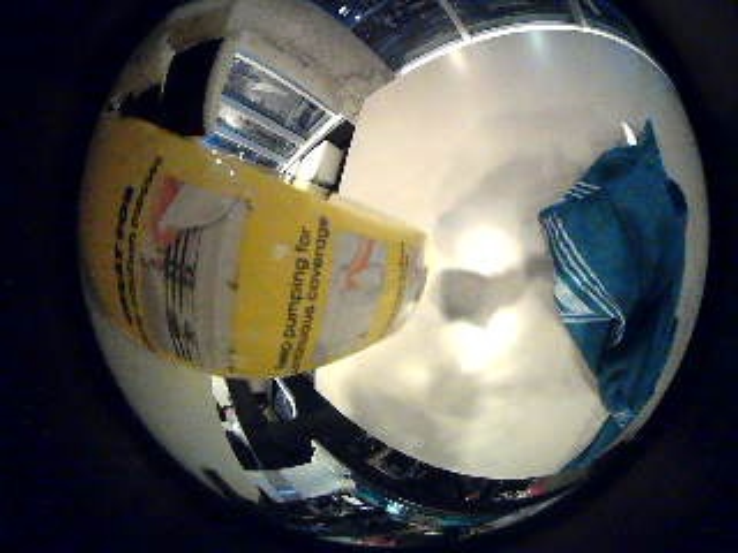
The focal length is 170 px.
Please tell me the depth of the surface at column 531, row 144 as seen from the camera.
Close to 18.3cm.
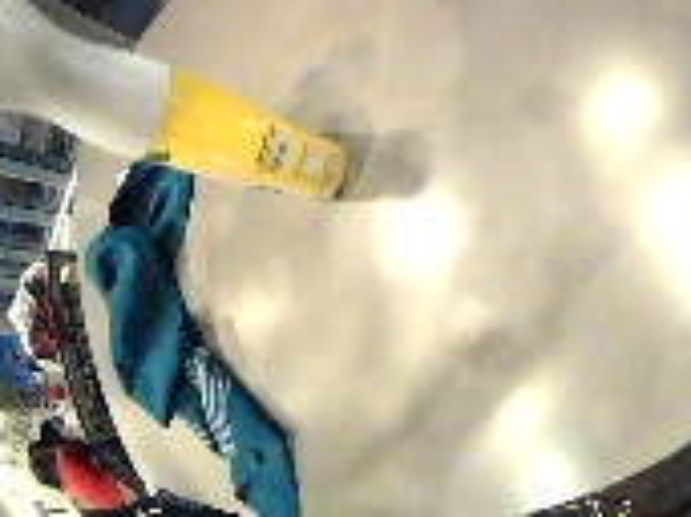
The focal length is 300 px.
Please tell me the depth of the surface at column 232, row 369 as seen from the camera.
Close to 33.1cm.
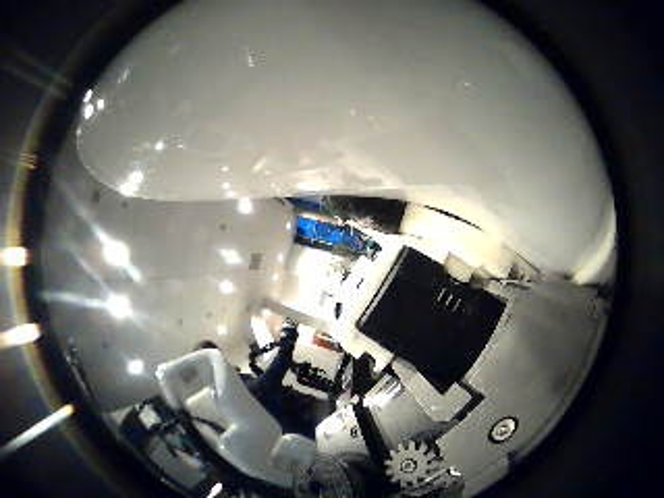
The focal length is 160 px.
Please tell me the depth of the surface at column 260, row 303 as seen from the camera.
Close to 509.5cm.
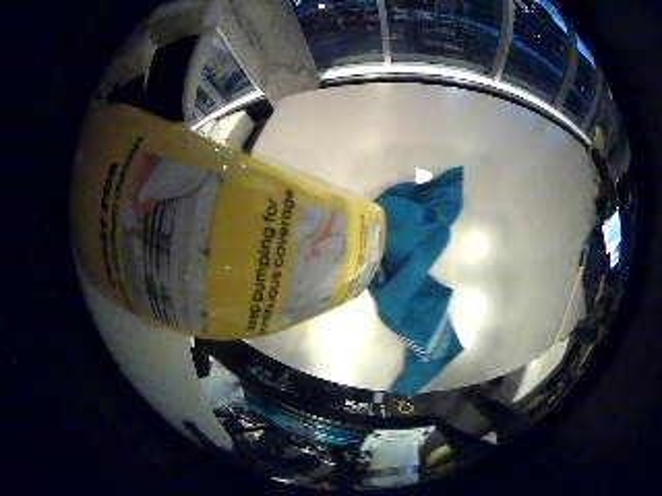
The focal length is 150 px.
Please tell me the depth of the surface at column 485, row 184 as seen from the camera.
Close to 31.3cm.
